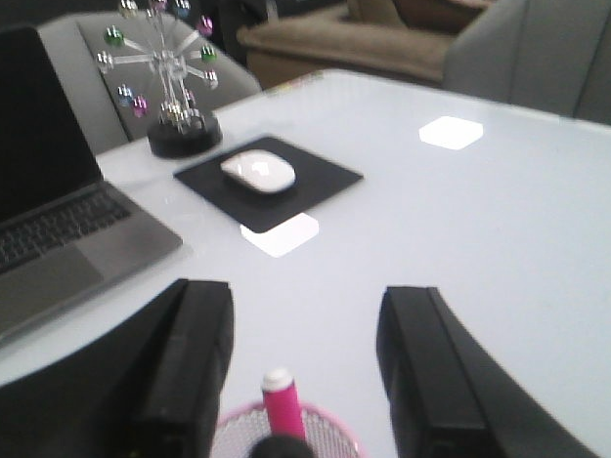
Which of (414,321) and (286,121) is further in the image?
(286,121)

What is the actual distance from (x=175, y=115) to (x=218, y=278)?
32.5 centimetres

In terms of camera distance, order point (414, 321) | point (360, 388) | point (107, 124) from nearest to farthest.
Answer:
1. point (414, 321)
2. point (360, 388)
3. point (107, 124)

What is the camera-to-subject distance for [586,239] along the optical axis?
45.8cm

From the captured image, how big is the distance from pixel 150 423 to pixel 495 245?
0.44 m

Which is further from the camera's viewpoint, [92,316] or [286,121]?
[286,121]

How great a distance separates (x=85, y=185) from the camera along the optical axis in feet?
2.03

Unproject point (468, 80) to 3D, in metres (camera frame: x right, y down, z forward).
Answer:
(0.345, -0.314, 1.001)

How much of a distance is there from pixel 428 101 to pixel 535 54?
12.60 inches

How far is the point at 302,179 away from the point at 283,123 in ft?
0.61

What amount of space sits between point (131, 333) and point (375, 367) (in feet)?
0.99

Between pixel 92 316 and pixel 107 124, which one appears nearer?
pixel 92 316

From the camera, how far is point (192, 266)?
1.587 feet

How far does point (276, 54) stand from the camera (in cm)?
165.0

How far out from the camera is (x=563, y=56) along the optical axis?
2.910 feet

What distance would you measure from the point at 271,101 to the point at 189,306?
0.78m

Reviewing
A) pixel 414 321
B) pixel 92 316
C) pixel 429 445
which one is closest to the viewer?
pixel 429 445

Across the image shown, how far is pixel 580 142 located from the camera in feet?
2.00

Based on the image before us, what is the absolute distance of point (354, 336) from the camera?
0.39 metres

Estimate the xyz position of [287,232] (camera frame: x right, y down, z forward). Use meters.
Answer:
(-0.019, 0.004, 0.513)

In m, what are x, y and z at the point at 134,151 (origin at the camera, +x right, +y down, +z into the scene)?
(-0.256, -0.116, 0.717)

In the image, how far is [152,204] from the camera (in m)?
0.59

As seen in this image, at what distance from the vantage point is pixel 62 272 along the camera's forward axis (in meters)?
0.48
